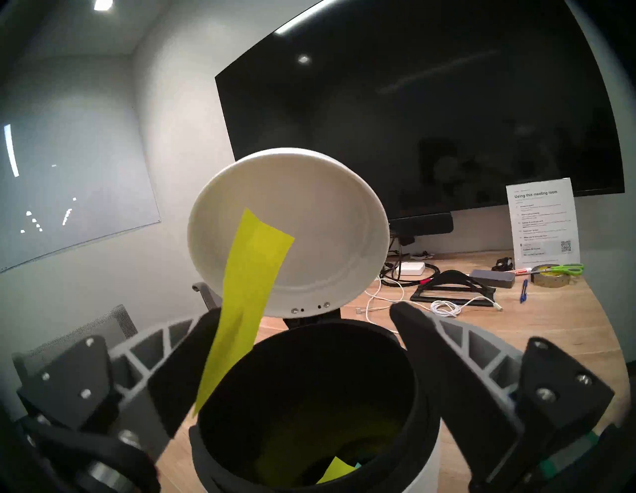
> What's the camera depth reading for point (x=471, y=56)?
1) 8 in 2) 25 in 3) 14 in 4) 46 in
2) 25 in
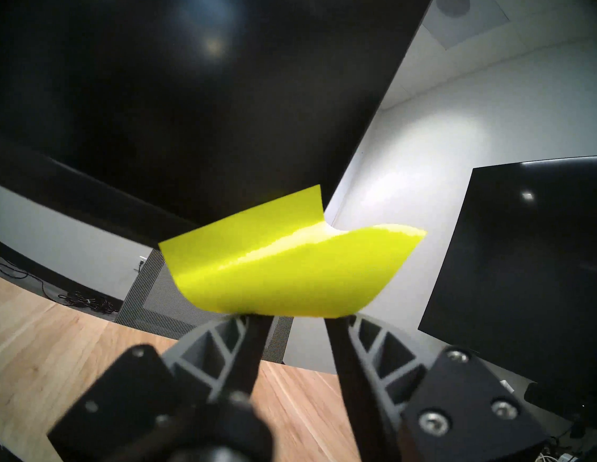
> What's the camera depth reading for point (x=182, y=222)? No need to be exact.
4 in
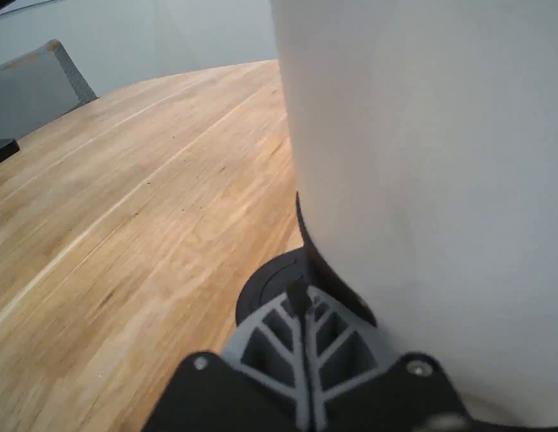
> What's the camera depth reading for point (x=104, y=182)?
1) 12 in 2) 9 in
1) 12 in
